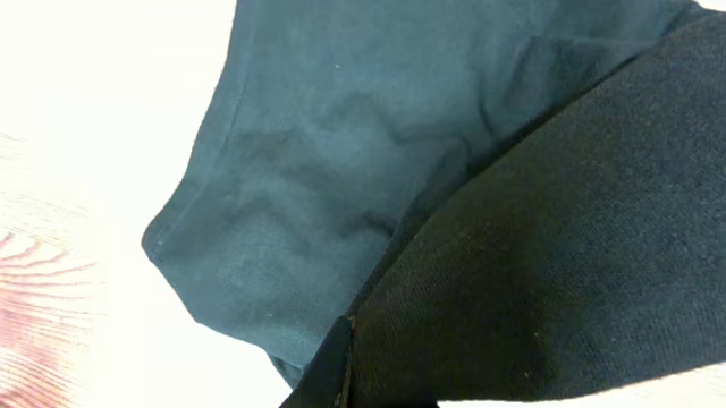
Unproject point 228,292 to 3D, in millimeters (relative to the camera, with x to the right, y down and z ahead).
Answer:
(-95, 66, 267)

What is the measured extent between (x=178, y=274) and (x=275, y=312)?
0.083 metres

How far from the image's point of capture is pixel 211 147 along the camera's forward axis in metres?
0.255

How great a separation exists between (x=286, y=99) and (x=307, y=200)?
6.8 centimetres

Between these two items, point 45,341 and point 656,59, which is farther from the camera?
point 45,341

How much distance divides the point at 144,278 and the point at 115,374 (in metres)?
0.103

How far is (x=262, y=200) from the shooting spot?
0.256 metres

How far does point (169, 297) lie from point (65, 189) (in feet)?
0.409

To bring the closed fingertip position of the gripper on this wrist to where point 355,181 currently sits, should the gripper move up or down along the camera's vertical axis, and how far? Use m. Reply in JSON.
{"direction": "up", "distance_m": 0.049}

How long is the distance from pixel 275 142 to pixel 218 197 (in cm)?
6.0

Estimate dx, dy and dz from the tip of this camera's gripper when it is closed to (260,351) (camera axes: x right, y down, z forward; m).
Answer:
(-0.074, 0.077, 0.179)

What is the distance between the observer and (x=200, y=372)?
0.293m

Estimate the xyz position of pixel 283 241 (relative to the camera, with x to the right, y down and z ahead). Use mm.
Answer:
(-53, 27, 256)

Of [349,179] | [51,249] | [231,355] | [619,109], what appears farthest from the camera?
[51,249]

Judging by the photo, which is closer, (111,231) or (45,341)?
(111,231)

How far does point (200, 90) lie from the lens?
250mm

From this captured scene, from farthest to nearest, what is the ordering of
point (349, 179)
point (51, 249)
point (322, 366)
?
point (51, 249) → point (349, 179) → point (322, 366)

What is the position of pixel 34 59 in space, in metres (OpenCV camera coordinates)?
(-0.252, -0.111, 0.283)

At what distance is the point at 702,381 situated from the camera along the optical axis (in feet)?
0.658

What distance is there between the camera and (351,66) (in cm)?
22.9

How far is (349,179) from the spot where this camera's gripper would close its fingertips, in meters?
0.159

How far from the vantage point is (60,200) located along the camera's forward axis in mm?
300

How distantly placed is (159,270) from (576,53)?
312 millimetres

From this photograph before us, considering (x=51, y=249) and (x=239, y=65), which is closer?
(x=239, y=65)

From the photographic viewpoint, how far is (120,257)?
0.293 m

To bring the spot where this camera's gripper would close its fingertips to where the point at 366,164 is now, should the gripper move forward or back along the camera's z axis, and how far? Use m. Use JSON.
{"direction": "forward", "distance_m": 0.147}

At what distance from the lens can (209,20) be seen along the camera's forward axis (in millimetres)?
240
